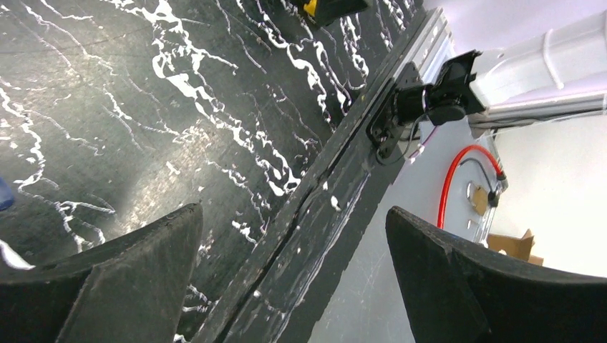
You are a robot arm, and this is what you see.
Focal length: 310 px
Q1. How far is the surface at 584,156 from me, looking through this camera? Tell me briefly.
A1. Somewhere near 2.35 metres.

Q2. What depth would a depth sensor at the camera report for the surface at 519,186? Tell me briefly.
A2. Around 2.49 metres.

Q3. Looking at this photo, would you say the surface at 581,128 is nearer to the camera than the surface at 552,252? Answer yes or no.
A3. No.

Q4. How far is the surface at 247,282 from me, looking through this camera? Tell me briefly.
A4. Roughly 0.36 metres.

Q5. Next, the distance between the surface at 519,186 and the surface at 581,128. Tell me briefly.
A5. Roughly 0.71 metres.

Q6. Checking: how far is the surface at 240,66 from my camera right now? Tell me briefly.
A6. 0.35 metres, roughly.

